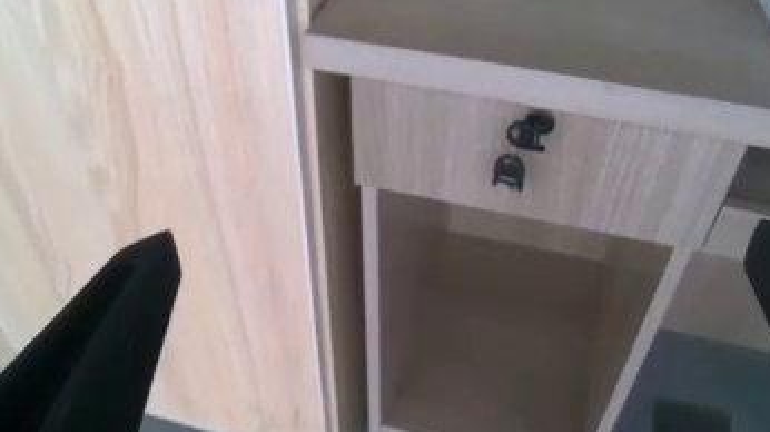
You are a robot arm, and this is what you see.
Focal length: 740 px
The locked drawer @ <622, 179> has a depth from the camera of 537 mm.
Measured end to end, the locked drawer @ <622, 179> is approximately 274 mm.
